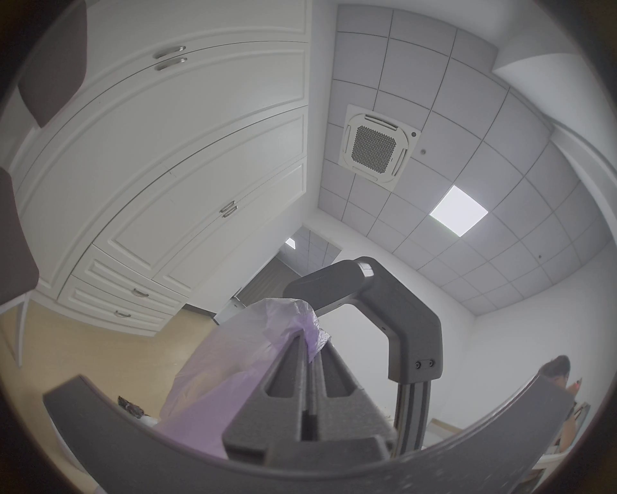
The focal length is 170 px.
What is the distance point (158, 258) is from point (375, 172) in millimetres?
2356

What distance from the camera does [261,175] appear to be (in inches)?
38.12

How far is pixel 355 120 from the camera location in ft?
5.300

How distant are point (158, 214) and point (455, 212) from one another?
268.6cm

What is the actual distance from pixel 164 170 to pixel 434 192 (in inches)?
94.85

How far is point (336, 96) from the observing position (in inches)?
60.49

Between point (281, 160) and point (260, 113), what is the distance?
36.3 cm

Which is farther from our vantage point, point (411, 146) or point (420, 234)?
point (420, 234)

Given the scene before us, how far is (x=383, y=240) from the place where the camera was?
2.846m

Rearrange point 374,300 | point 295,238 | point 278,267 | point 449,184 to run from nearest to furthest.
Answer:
point 374,300 < point 449,184 < point 295,238 < point 278,267

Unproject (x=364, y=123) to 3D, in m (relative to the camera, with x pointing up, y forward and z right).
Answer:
(1.425, 1.578, 0.647)

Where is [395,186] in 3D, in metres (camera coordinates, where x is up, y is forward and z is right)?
(0.805, 1.945, 1.133)

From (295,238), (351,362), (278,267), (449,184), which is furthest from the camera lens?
(278,267)

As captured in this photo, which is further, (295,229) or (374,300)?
(295,229)

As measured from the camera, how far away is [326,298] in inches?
6.01

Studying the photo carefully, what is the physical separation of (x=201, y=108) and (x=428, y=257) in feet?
10.291

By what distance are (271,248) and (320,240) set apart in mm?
1754

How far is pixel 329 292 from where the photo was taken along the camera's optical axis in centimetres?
15.5

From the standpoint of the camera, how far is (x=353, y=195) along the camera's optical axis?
2571mm

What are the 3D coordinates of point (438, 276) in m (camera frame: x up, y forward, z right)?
(-0.503, 2.466, 2.308)

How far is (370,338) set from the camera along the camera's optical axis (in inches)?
88.57

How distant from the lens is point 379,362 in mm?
2053
